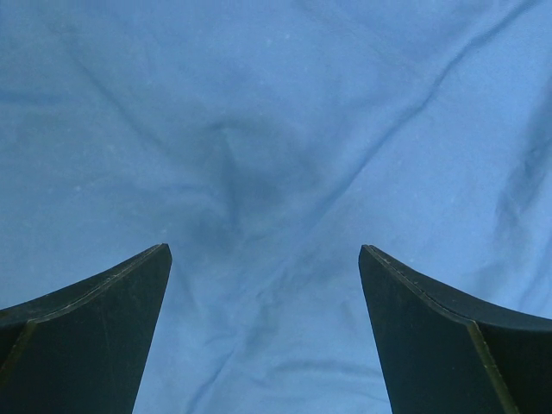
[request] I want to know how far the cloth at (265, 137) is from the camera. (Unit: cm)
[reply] 21.9
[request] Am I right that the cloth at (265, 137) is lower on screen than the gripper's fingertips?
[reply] no
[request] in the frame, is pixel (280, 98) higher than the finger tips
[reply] yes
